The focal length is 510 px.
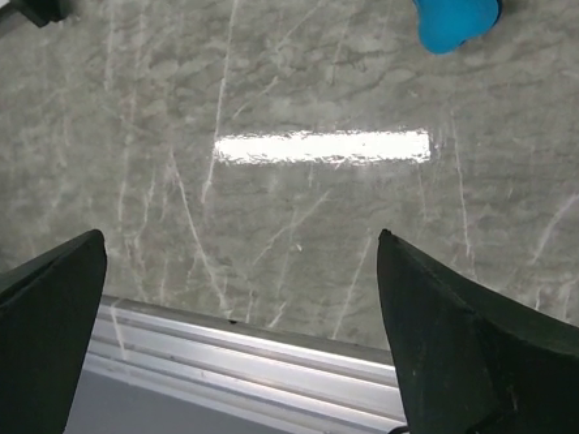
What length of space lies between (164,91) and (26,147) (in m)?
0.187

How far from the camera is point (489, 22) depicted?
9.45 inches

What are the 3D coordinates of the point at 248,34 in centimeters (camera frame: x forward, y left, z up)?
(31.9, 2.6, 11.7)

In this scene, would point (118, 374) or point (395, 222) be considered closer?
point (395, 222)

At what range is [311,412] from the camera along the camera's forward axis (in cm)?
42.4

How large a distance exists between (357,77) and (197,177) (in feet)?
0.487

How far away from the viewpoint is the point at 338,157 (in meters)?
0.326

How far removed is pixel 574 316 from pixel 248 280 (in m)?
0.217

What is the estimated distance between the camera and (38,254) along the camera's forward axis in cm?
52.2

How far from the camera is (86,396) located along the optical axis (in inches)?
22.89

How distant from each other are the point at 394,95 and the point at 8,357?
0.250 metres

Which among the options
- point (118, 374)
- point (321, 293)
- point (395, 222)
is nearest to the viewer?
point (395, 222)

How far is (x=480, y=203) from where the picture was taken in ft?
0.977

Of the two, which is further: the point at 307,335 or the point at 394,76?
the point at 307,335

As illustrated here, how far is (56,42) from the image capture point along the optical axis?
39.7 centimetres

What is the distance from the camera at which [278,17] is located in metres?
0.306

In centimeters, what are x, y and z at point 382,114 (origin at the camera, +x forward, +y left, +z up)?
(30.2, -5.5, 6.1)

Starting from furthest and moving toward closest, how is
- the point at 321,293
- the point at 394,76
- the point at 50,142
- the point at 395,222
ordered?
the point at 50,142 → the point at 321,293 → the point at 395,222 → the point at 394,76

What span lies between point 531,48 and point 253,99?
16.5cm

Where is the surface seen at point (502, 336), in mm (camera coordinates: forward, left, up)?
(77, -31, -17)

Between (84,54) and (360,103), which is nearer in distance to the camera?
(360,103)

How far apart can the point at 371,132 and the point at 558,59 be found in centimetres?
10.4

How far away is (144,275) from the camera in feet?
1.499
